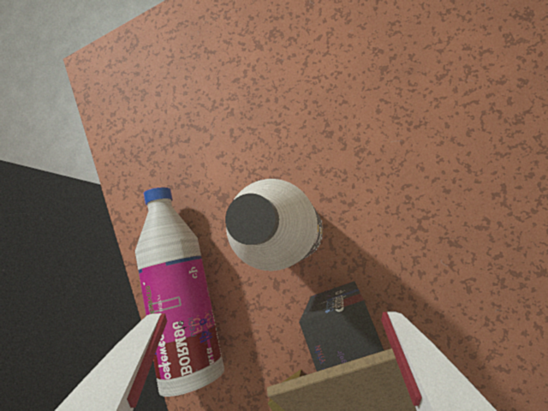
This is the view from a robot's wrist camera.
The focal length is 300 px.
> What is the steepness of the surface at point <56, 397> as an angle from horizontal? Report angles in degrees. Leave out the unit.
90
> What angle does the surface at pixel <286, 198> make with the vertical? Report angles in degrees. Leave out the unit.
31
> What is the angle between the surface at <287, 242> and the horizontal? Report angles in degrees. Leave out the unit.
59
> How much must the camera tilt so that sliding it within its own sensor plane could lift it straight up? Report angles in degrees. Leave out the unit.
77
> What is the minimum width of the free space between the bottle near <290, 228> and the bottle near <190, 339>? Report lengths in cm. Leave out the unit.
6.9
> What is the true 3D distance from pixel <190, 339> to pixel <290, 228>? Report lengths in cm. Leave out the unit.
17.7
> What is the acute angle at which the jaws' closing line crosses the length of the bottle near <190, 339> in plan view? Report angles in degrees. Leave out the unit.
76
